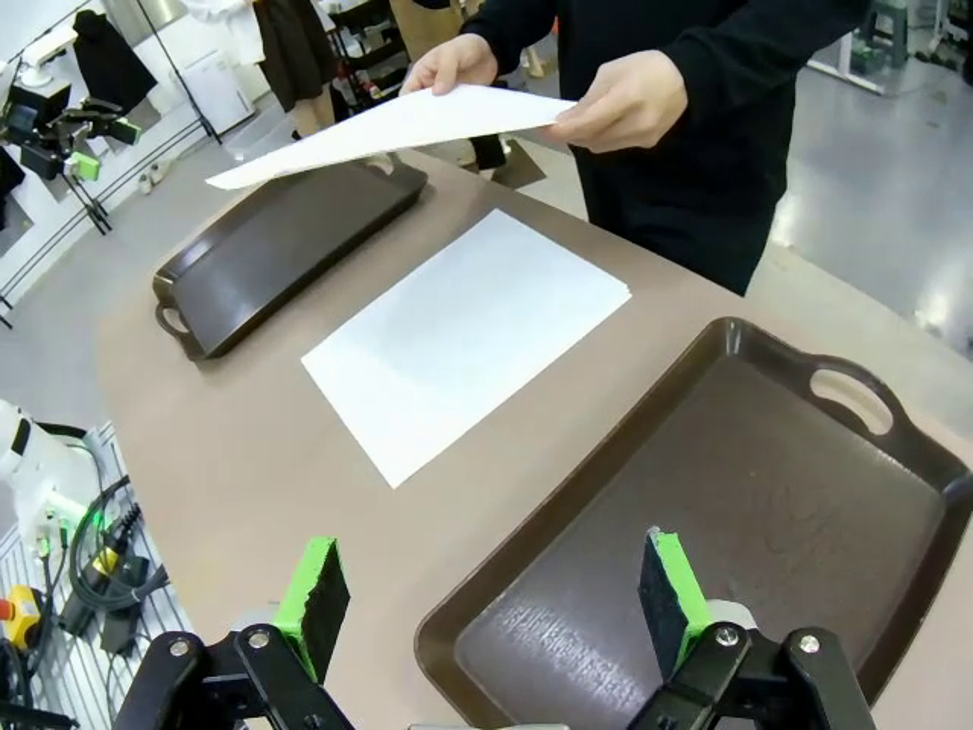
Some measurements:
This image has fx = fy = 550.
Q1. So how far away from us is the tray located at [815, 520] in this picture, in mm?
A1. 363

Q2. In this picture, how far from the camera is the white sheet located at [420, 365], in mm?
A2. 545

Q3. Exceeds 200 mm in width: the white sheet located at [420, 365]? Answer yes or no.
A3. Yes

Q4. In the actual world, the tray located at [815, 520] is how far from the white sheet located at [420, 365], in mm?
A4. 388

